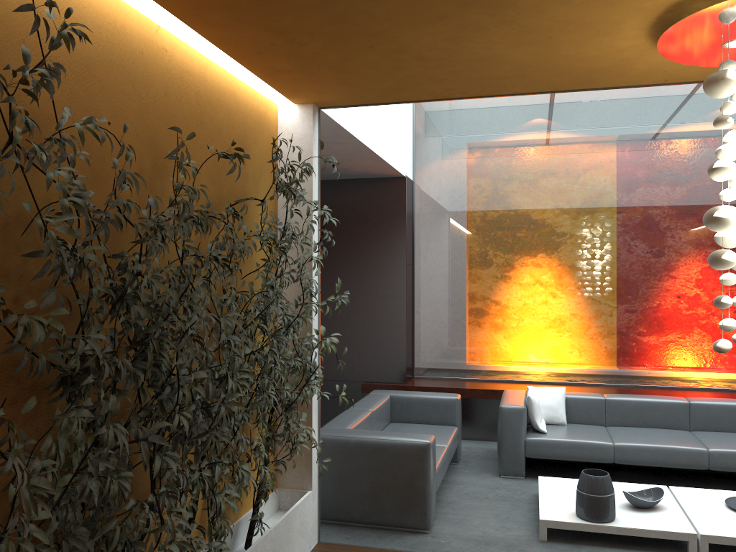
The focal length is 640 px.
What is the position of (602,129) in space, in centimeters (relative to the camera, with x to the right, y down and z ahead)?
(268, -168, 728)

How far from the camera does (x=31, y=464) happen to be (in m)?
1.57

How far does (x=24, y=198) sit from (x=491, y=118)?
6242mm

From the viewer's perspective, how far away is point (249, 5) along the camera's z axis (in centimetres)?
275

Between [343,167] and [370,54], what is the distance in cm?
346

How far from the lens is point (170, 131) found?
3.06m

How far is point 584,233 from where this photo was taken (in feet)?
24.0

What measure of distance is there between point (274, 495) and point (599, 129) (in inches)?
215

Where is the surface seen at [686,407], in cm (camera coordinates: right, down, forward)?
(302, 125, 606)

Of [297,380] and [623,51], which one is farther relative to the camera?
[297,380]

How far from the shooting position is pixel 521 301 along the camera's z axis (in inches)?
295

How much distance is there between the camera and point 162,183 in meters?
2.98

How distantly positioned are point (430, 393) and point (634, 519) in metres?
2.37

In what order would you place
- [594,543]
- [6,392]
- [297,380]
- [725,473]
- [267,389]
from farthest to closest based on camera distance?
[725,473]
[594,543]
[297,380]
[267,389]
[6,392]

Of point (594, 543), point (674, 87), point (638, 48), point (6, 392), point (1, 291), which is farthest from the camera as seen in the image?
point (674, 87)

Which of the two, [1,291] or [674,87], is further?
[674,87]

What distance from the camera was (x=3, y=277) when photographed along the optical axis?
6.86 feet

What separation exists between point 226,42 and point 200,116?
40cm

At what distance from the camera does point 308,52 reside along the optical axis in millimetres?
3313

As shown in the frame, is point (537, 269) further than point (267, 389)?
Yes

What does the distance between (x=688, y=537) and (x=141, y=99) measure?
13.9 feet

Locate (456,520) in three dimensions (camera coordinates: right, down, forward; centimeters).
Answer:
(66, 184, 481)

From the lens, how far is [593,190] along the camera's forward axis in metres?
7.30
